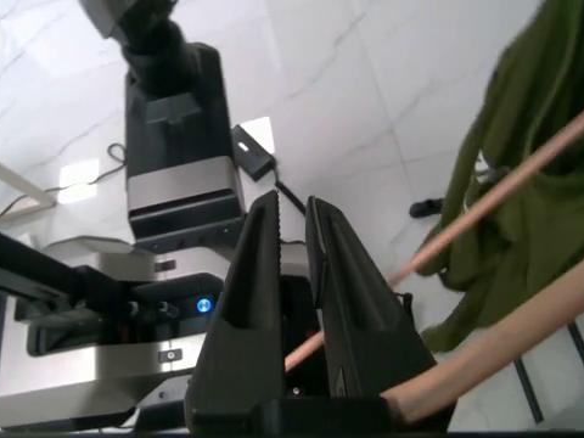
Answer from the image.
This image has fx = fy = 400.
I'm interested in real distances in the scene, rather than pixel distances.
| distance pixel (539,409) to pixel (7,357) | 107 centimeters. |
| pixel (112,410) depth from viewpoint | 41 centimeters. |
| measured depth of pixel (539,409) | 95 centimeters. |
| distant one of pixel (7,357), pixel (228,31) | Pixel (228,31). |
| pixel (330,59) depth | 149 centimeters. |
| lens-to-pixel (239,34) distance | 162 centimeters. |
